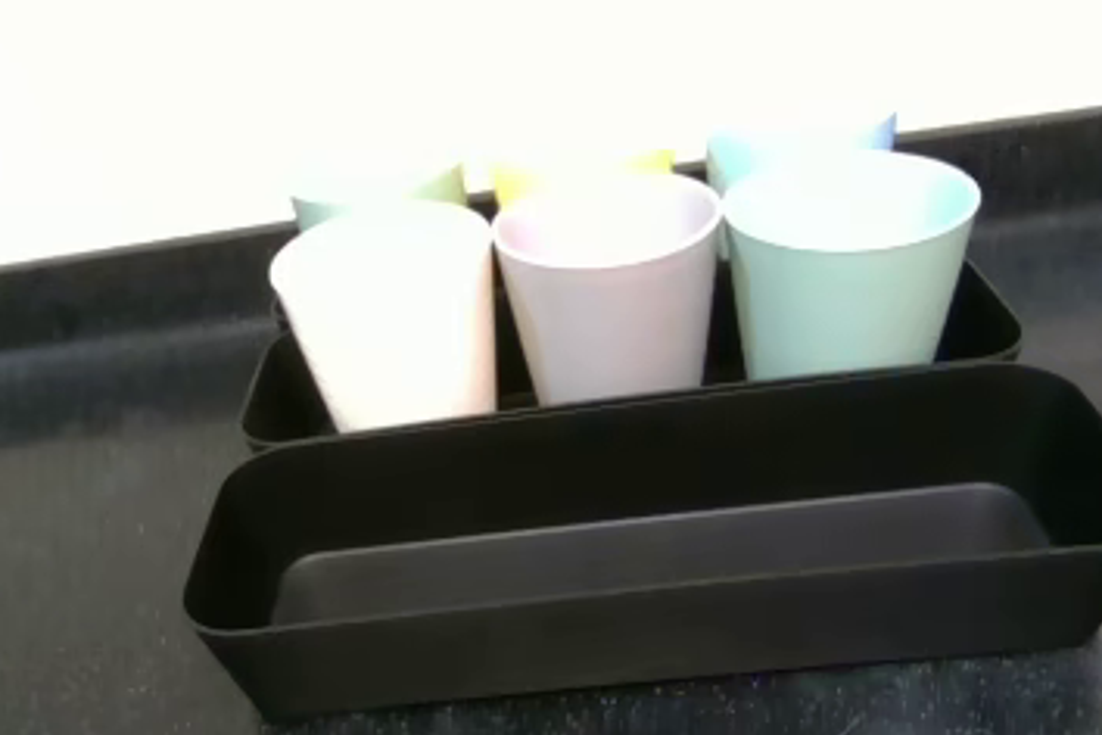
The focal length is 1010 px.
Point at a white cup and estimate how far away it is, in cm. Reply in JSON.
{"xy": [381, 275], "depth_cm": 36.5}
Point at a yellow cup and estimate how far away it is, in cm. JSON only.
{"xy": [524, 172], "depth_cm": 39.7}
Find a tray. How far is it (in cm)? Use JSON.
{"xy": [885, 515], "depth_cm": 32.7}
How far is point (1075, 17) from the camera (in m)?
0.424
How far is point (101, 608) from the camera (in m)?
0.353
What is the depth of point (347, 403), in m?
0.356
